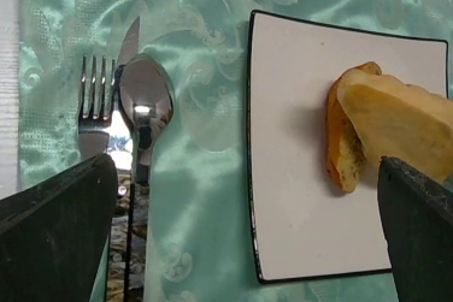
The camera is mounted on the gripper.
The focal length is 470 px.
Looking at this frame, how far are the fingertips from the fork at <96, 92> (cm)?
roughly 22 centimeters

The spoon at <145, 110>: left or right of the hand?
I'd say left.

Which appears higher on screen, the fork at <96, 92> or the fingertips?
In the picture, the fork at <96, 92> appears higher than the fingertips.

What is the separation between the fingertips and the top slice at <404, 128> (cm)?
The top slice at <404, 128> is 23 centimeters away.

